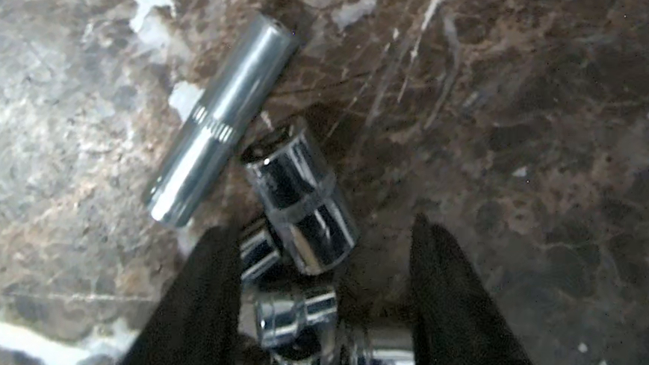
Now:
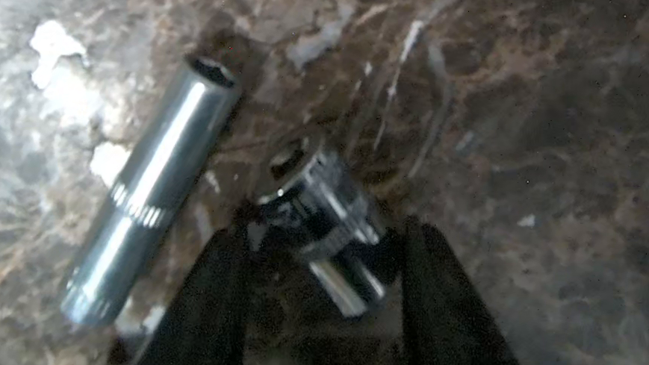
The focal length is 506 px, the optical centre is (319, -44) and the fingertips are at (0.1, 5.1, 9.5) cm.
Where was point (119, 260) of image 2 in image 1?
[197, 168]
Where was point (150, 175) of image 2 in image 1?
[225, 99]
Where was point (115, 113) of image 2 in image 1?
[192, 56]
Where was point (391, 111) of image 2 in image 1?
[413, 70]
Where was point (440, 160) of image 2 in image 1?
[450, 114]
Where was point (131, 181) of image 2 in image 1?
[209, 104]
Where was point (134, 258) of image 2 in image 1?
[209, 168]
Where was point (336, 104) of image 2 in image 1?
[369, 62]
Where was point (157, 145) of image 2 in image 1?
[232, 76]
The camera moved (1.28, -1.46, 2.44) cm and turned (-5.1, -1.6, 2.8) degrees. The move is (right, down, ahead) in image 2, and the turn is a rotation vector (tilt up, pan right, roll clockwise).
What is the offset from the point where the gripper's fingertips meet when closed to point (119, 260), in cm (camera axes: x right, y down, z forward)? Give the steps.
In image 1: (197, 168)
Lens distortion: small
Without the rotation = (197, 168) rotated by (5.1, 1.6, -2.8) degrees = (225, 121)
Shift in y = 121 - 260 = -139 px
Pixels from centre = 121 - (-44) = 165 px
Depth = (focal length · move down - pixels from centre · move ahead) / shift = (506 · (-1.46) - 165 · 2.44) / (-139) = (-738.76 - 402.6) / (-139) = -1141.36 / (-139) = 8.2 cm
Right of the camera ≈ -3.2 cm
Down from the camera ≈ 4.6 cm
Offset = (right, down, depth) - fingertips = (-3.2, 4.6, 8.2) - (0.1, 5.1, 9.5) = (-3.3, -0.5, -1.3) cm
Between the fingers? maybe
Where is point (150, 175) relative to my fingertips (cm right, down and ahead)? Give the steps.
In image 1: (225, 99)
Lens distortion: small
Without the rotation = (225, 99) rotated by (5.1, 1.6, -2.8) degrees = (247, 55)
Shift in y = 55 - 175 = -120 px
Pixels from centre = 55 - (-44) = 99 px
Depth = (focal length · move down - pixels from centre · move ahead) / shift = (506 · (-1.46) - 99 · 2.44) / (-120) = (-738.76 - 241.56) / (-120) = -980.32 / (-120) = 8.2 cm
Right of the camera ≈ -2.7 cm
Down from the camera ≈ 3.3 cm
Offset = (right, down, depth) - fingertips = (-2.7, 3.3, 8.2) - (0.1, 5.1, 9.5) = (-2.8, -1.8, -1.3) cm
Between the fingers? no
